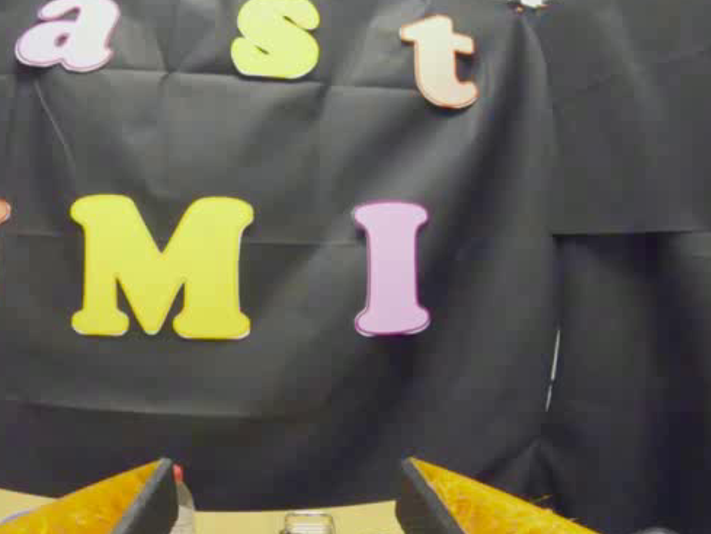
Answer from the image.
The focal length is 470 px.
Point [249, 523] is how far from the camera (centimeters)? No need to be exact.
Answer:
71 cm
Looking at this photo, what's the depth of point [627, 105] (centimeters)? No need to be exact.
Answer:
81 cm
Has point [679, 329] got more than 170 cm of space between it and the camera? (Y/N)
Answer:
N
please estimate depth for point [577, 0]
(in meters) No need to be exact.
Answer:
0.87 m
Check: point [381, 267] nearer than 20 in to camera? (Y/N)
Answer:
N
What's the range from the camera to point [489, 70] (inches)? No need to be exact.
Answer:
40 in
